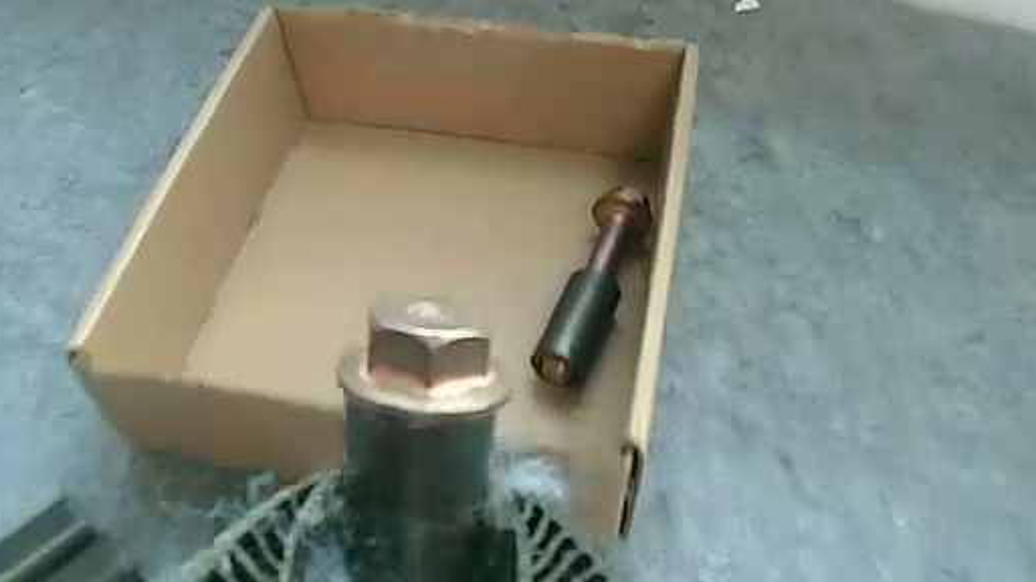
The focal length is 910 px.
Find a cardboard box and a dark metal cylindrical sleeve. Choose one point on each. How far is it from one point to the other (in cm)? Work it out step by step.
Cardboard box: pixel (370, 152), depth ≈ 34.7 cm
Dark metal cylindrical sleeve: pixel (582, 318), depth ≈ 27.6 cm
Difference in the image plane ≈ 9.6 cm
Depth difference = 34.7 - 27.6 = 7.1 cm
Total distance = √(difference in the image plane² + depth difference²) = √(9.6² + 7.1²) = 11.9 cm
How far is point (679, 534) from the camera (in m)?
0.253
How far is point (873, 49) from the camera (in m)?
0.366
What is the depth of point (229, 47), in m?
0.397
